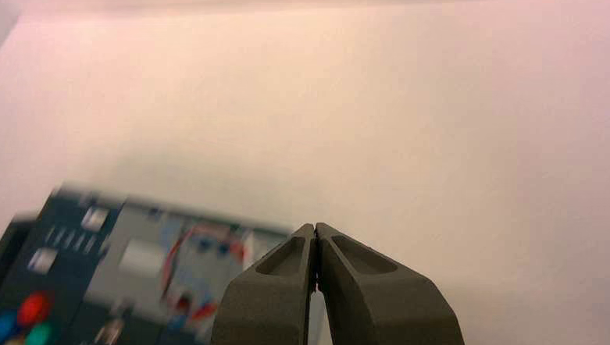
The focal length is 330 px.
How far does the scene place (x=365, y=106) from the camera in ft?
1.50

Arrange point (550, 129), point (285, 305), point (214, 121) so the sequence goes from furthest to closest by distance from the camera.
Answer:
point (214, 121) → point (550, 129) → point (285, 305)

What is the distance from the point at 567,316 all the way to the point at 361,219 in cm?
21.4

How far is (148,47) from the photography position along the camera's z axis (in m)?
0.59

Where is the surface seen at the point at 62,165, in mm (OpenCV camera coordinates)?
(-391, -12, 523)

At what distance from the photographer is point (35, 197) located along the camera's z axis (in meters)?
0.51

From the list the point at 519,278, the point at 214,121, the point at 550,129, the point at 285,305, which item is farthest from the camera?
the point at 214,121

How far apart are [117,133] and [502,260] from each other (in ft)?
1.84

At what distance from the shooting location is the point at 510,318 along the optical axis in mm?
331

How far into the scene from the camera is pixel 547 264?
13.26 inches

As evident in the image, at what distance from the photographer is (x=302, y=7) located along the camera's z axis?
55.5 cm

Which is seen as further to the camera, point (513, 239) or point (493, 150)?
point (493, 150)

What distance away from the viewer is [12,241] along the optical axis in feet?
1.27

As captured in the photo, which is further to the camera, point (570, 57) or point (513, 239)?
point (570, 57)

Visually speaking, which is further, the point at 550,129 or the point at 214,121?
the point at 214,121

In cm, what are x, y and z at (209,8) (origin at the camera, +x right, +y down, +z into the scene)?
(-17.3, -30.0, 60.0)

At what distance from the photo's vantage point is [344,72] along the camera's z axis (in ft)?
1.59

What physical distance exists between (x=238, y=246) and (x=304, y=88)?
0.26m

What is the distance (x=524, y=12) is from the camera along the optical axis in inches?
18.46

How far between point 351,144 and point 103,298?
0.33m

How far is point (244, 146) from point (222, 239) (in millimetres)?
170

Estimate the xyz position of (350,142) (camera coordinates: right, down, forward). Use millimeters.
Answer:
(59, -40, 439)

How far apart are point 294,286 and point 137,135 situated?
0.52 meters
